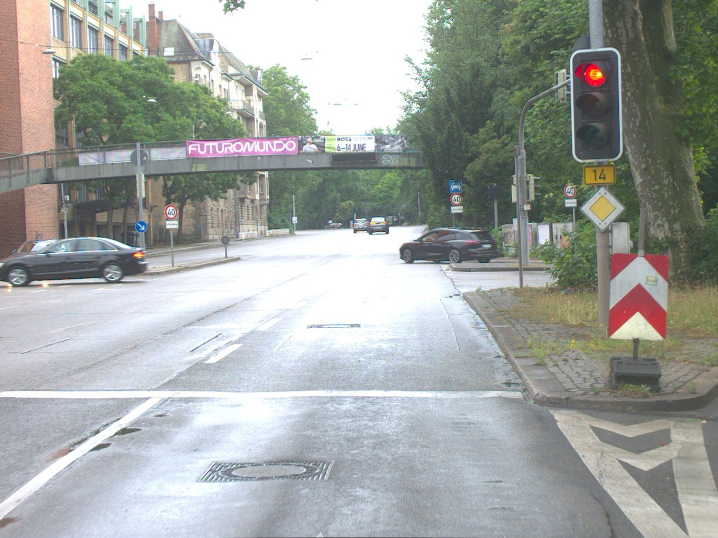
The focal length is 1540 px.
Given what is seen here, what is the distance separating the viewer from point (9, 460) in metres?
10.1

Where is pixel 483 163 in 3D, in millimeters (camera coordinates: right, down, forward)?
(5775, -4841, 71003)

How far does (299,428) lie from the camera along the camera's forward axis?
1189cm

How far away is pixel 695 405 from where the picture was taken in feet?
42.3

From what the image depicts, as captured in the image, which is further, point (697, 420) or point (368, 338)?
point (368, 338)

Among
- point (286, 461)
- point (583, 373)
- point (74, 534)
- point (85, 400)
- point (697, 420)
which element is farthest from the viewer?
point (583, 373)

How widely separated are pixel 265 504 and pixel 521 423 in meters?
4.00

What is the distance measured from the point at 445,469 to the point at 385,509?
1359 millimetres

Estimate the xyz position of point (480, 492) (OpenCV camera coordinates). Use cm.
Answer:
(71, 129, 897)

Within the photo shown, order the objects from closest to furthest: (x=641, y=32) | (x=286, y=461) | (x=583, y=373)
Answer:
1. (x=286, y=461)
2. (x=583, y=373)
3. (x=641, y=32)

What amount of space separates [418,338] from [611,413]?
8.38 m

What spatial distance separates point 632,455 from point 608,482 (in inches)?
50.9

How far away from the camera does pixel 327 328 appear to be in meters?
22.9

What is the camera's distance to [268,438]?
11.2 meters

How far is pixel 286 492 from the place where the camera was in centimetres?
869

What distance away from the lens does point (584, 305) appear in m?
25.1

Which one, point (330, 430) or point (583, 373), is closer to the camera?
point (330, 430)

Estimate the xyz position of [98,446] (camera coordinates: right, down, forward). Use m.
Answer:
(-1.80, 1.22, 10.61)

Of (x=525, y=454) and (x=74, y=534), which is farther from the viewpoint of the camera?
(x=525, y=454)

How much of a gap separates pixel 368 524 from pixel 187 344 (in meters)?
12.6

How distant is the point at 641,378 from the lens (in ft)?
43.1

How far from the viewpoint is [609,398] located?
13.1 meters

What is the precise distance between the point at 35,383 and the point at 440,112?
65.8m
